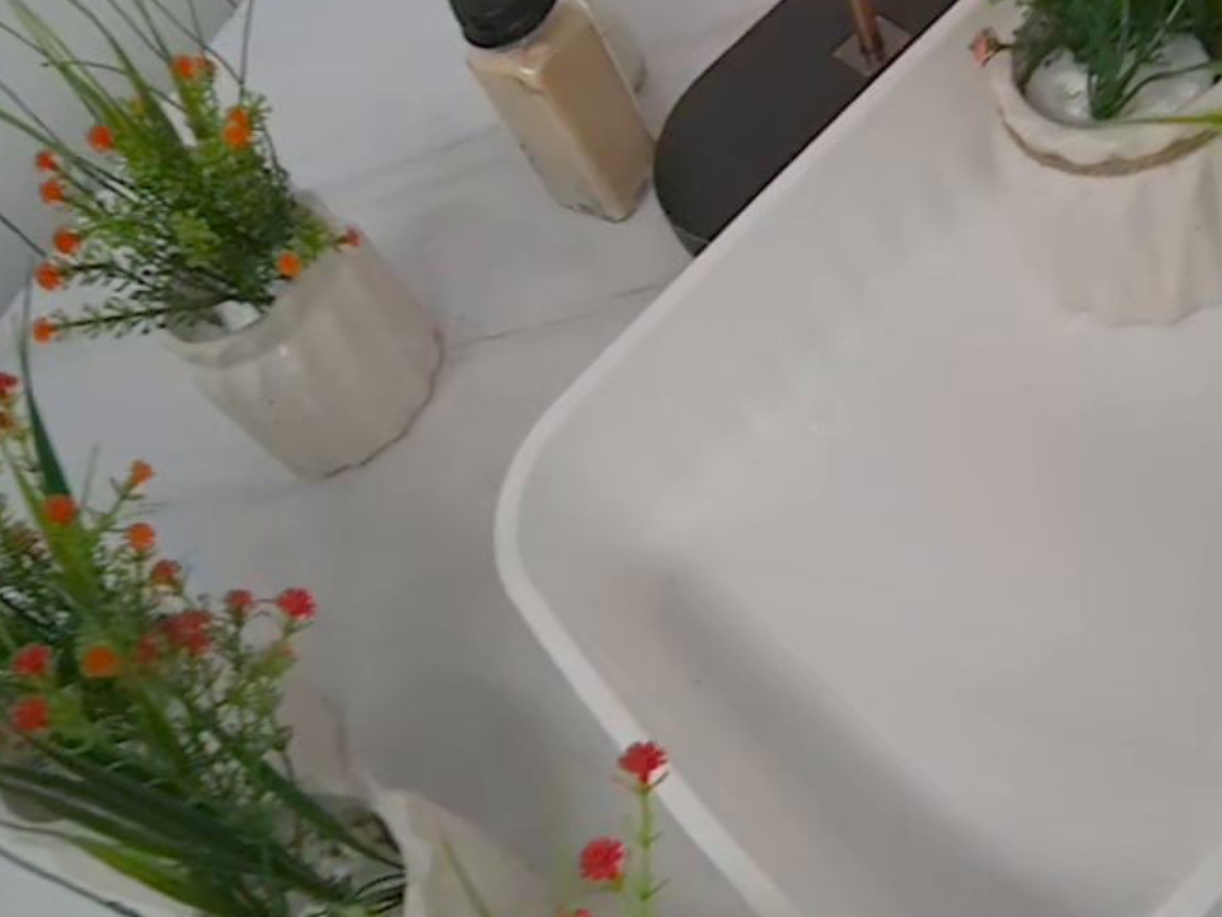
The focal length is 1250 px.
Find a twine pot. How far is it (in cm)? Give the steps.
Pixel: (323, 368)
Opposite edges: (227, 414), (427, 315)
Size in the image = sqrt((427 - 227)^2 + (414 - 315)^2) = 223 px
Actual size ≈ 8.9 cm
Distance from the camera = focal length * actual size / size in the image = 1250 * 8.9 / 223 = 49.9 cm
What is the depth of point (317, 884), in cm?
35.9
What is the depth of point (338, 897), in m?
0.361
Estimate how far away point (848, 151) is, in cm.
43.3
